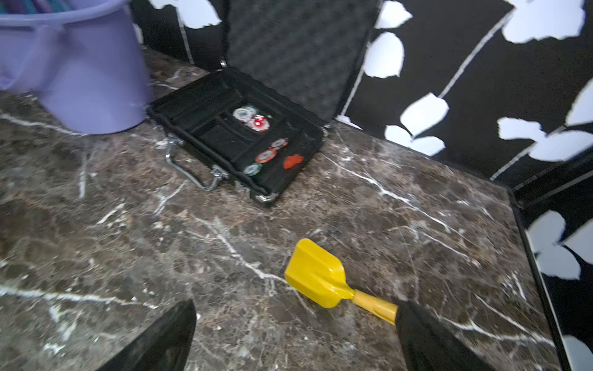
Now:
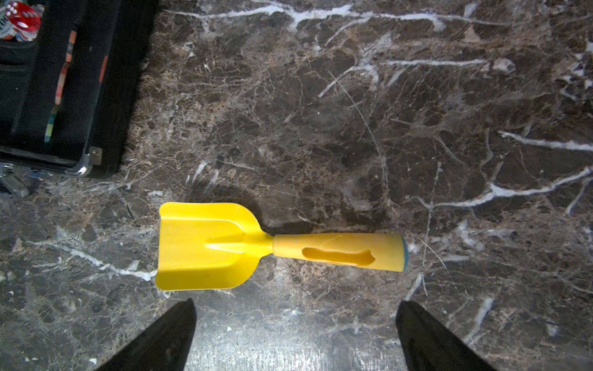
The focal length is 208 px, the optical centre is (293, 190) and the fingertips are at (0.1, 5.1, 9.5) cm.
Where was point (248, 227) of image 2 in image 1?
[337, 277]
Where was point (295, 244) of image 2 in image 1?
[369, 298]
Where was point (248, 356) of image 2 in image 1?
[313, 364]
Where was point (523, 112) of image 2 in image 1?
[486, 291]
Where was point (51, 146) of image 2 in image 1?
[251, 178]
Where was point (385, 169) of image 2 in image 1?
[417, 284]
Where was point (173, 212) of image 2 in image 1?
[305, 246]
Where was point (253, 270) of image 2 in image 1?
[335, 304]
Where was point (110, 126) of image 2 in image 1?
[283, 187]
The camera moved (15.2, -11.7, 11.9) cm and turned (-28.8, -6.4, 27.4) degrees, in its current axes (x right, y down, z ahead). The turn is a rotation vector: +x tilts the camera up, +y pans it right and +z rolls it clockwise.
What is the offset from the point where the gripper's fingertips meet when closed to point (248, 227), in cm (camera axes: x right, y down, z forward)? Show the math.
Same point in image 1: (337, 277)
Lens distortion: small
With the camera's turn undone = (337, 277) rotated by (28.8, 6.4, -27.4) degrees = (369, 138)
Parallax in x = 369 - 248 = 121 px
Pixels from centre = 369 - 293 = 76 px
Depth = (focal length * move right - pixels from centre * move ahead) / parallax = (208 * 15.2 - 76 * 11.9) / 121 = (3161.6 - 904.4) / 121 = 2257.2 / 121 = 18.7 cm
Right of the camera: about -4.0 cm
Down from the camera: about 3.1 cm
Offset = (right, down, depth) - fingertips = (-4.0, 3.1, 18.7) - (0.1, 5.1, 9.5) = (-4.1, -2.0, 9.2) cm
Would closing now pinch that exact spot? no
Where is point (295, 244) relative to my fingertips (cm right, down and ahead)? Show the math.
Same point in image 1: (369, 298)
Lens distortion: small
With the camera's turn undone = (369, 298) rotated by (28.8, 6.4, -27.4) degrees = (406, 141)
Parallax in x = 406 - 295 = 111 px
Pixels from centre = 406 - 293 = 113 px
Depth = (focal length * move right - pixels from centre * move ahead) / parallax = (208 * 15.2 - 113 * 11.9) / 111 = (3161.6 - 1344.7) / 111 = 1816.9 / 111 = 16.4 cm
Right of the camera: about 0.1 cm
Down from the camera: about 3.9 cm
Offset = (right, down, depth) - fingertips = (0.1, 3.9, 16.4) - (0.1, 5.1, 9.5) = (0.0, -1.2, 6.9) cm
Would closing now pinch that exact spot? no
